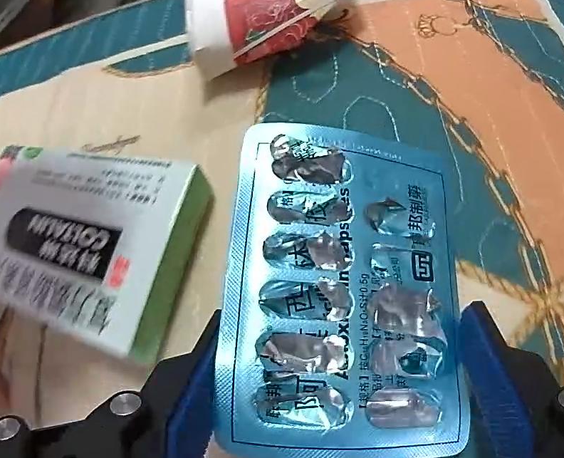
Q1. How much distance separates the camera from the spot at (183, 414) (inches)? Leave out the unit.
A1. 3.1

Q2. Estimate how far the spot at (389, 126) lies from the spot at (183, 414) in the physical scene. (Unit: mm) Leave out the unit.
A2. 124

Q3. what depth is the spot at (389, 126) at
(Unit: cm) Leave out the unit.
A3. 15.8

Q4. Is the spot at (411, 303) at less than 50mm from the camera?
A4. No.

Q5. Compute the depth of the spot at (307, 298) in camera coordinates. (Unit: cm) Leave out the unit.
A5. 10.7

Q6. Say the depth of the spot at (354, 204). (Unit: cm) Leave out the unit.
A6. 12.0

